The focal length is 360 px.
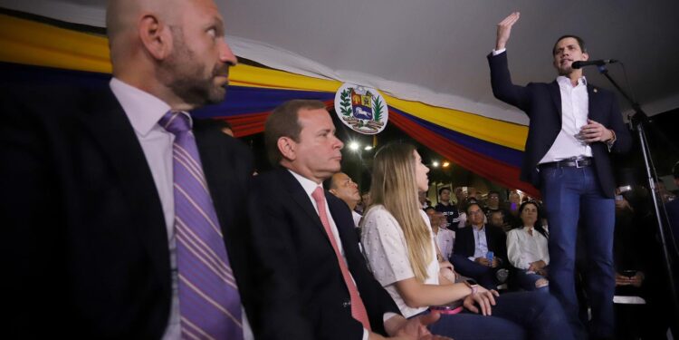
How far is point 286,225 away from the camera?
3.81 ft

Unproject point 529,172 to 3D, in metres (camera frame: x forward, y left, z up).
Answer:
(2.11, -1.11, -0.02)

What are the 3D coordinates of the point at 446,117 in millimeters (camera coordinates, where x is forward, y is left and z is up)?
(4285, -1273, 623)

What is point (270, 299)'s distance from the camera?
83cm

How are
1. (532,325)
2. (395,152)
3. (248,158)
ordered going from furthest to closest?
(395,152) > (532,325) > (248,158)

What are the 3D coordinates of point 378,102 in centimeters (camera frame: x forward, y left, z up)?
(385, -42, 71)

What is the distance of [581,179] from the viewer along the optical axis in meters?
1.97

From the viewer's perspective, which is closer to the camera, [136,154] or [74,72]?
[136,154]

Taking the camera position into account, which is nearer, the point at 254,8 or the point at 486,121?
the point at 254,8

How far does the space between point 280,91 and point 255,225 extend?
8.06 ft

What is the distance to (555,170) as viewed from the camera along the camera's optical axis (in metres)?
2.04

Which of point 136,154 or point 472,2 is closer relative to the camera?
point 136,154

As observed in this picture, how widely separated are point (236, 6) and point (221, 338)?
2.62 metres

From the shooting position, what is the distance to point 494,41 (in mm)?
3545

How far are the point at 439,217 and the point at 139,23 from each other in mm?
4186

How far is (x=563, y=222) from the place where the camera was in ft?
6.32

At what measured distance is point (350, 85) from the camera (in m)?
3.69

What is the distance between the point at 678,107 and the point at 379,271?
5.79 meters

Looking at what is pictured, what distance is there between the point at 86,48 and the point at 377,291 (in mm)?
2419

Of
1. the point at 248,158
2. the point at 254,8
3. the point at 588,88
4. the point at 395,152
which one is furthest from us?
the point at 254,8

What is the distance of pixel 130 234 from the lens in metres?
0.65

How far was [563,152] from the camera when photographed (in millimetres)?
2047

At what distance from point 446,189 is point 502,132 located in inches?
75.5
